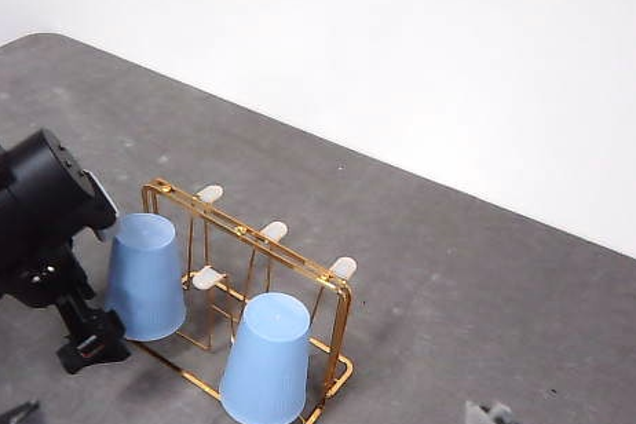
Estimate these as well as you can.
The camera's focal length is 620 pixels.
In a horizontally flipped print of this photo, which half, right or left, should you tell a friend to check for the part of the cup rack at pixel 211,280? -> right
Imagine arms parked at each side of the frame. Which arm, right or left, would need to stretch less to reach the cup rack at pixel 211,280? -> left
